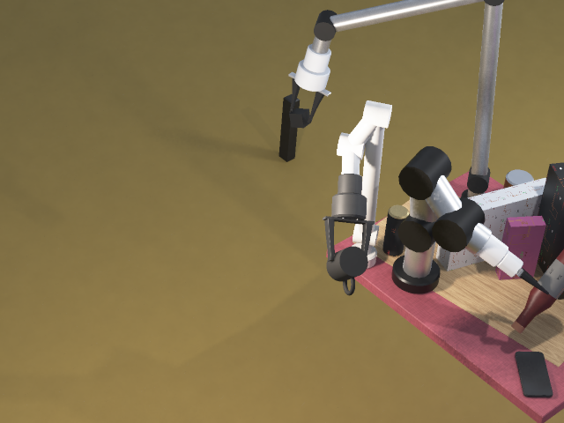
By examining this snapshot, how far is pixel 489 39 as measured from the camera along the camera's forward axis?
3382 mm

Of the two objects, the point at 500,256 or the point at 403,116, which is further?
the point at 403,116

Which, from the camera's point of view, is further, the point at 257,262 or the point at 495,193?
the point at 257,262

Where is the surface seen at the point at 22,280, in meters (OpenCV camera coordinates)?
(-0.802, 0.214, 4.317)

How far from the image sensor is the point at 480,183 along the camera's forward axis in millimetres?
3647

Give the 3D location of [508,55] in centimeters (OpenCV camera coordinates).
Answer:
(88.4, -60.8, 546.1)

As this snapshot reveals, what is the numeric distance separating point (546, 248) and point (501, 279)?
5.42 inches

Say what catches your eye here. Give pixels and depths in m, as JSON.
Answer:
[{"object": "phone", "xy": [533, 374], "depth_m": 3.259}, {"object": "bottle", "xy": [541, 298], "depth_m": 3.262}]

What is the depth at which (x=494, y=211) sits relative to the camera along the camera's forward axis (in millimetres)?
3464

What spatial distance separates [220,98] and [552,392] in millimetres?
2244

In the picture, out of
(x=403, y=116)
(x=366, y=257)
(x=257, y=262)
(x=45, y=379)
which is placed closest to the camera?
(x=366, y=257)

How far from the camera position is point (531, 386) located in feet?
10.60

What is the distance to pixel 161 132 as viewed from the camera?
16.211 ft

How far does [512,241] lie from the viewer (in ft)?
11.27

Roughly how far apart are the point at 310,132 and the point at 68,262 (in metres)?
1.08

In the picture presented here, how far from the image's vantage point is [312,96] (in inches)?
203.46

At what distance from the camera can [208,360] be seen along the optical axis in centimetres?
410.6

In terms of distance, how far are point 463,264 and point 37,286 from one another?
143.5 centimetres
